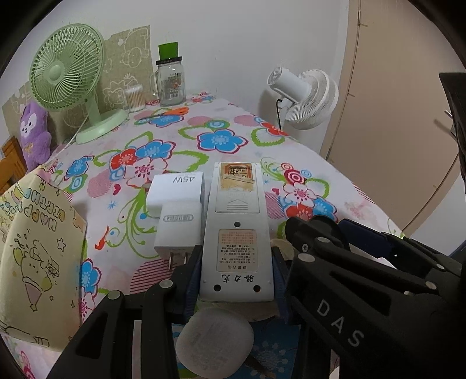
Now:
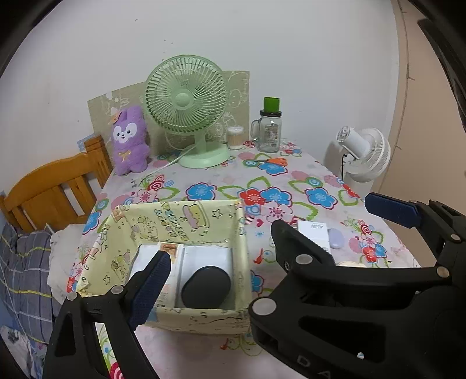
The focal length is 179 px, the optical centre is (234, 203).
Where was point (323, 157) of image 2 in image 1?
[256, 107]
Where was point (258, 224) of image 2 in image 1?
[114, 192]
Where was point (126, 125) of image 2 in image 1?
[28, 118]
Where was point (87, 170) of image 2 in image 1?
[9, 174]
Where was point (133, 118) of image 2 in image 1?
[34, 108]
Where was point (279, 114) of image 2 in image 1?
[178, 59]
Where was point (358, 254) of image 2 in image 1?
[277, 221]
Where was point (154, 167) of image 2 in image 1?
[56, 153]
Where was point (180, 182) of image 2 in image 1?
[67, 162]
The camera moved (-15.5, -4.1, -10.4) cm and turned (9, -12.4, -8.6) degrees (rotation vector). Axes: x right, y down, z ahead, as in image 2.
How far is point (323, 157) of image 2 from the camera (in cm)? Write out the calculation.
Same point in image 1: (256, 107)
Lens distortion: too large to triangulate
Depth by eye ~ 84.9 cm
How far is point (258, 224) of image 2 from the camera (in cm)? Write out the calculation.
Same point in image 1: (114, 192)
Lens distortion: too large to triangulate
Depth by eye ~ 33.5 cm
